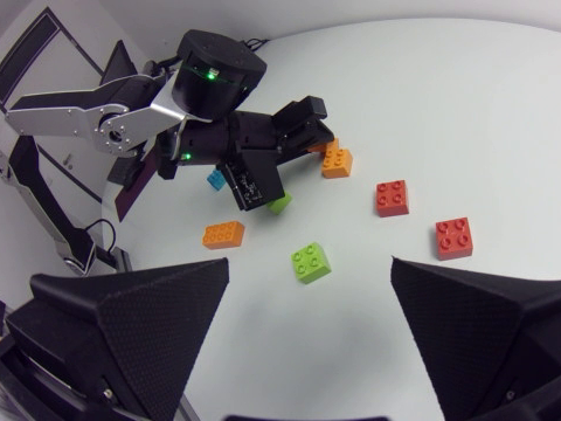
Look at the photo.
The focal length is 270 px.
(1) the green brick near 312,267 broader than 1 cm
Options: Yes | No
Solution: Yes
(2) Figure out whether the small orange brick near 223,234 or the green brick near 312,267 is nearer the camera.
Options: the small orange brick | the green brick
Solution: the green brick
